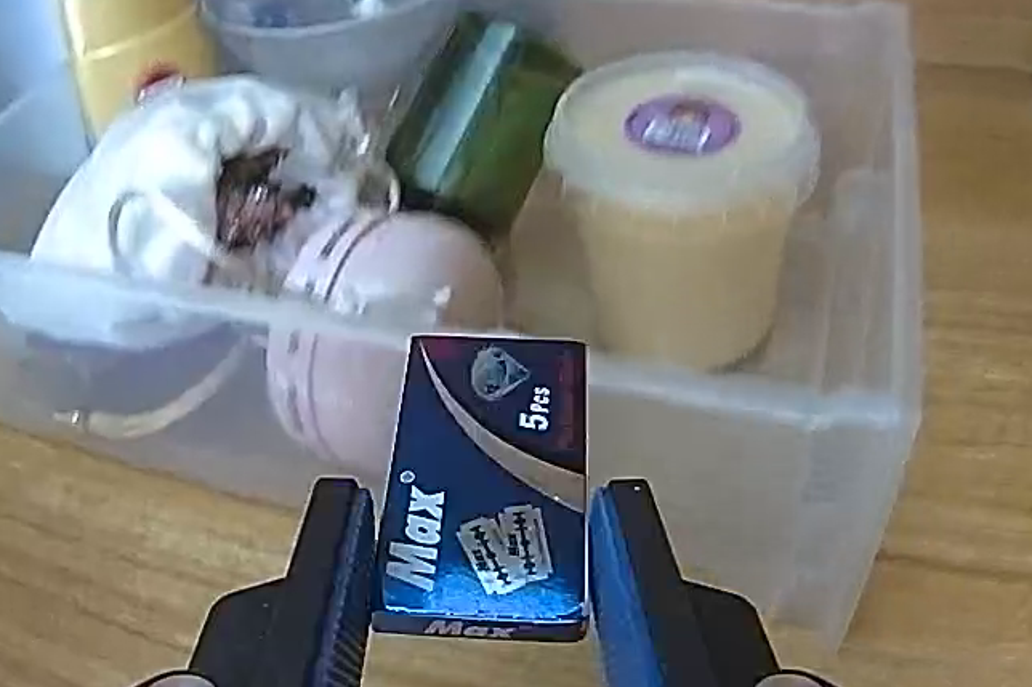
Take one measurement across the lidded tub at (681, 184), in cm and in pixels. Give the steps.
Physical size ≈ 5.6 cm
Edge pixels: (562, 189), (794, 228)
Size in the image = √((794 − 562)² + (228 − 189)²) = 235 px
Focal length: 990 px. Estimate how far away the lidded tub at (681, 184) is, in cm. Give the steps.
Depth = focal length × physical size / size in the image = 990 × 5.6 / 235 = 23.6 cm
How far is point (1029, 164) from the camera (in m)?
0.326
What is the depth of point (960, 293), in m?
0.278
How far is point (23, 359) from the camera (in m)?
0.244
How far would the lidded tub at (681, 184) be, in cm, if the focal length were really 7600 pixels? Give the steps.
Depth = focal length × physical size / size in the image = 7600 × 5.6 / 235 = 181.1 cm
